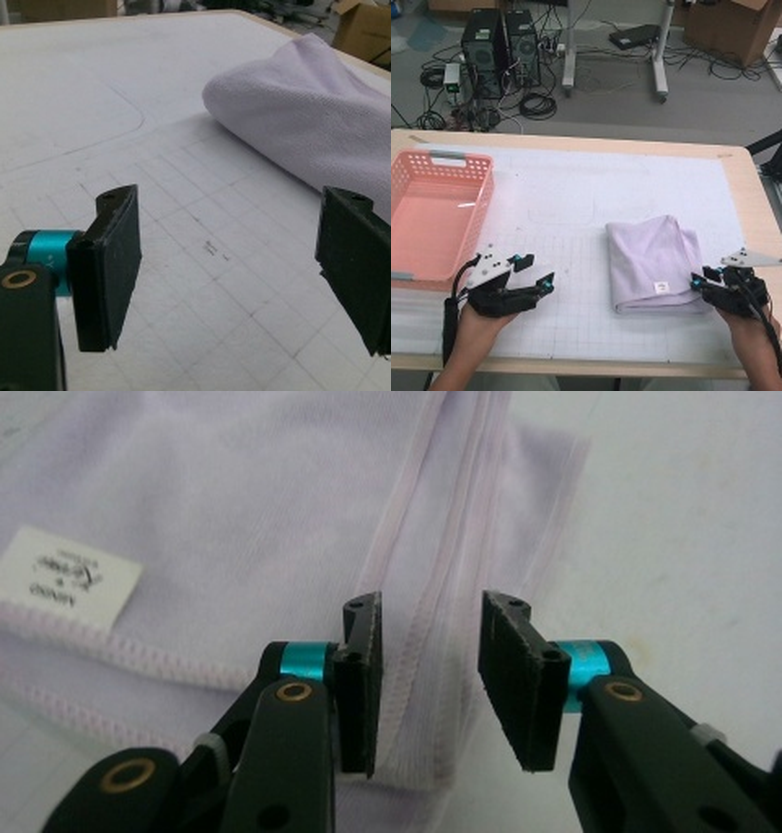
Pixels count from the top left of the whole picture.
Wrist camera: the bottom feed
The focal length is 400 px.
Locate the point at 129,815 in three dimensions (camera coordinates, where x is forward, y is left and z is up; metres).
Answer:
(0.047, 0.031, -0.024)

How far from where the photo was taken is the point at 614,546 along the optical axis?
15.8 cm

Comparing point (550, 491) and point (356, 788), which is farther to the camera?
point (550, 491)

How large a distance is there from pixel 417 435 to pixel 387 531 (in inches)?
2.07

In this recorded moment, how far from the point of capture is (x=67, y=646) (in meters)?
0.14

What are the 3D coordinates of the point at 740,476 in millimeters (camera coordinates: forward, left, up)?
(175, -154, 59)

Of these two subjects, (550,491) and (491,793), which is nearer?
(491,793)

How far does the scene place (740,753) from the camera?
0.12 m

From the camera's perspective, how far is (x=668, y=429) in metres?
0.19

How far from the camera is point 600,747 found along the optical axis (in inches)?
2.41

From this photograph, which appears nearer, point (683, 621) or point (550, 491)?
point (683, 621)

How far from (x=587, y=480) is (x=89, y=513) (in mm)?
216

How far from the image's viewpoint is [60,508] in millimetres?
172

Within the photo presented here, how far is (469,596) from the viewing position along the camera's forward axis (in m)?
0.13

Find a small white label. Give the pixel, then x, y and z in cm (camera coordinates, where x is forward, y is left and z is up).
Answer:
(67, 577), at (15.5, 12.6, 1.3)

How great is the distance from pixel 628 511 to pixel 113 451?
0.749 feet

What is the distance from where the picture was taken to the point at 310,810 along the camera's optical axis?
1.83 inches

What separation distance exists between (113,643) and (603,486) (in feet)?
0.68
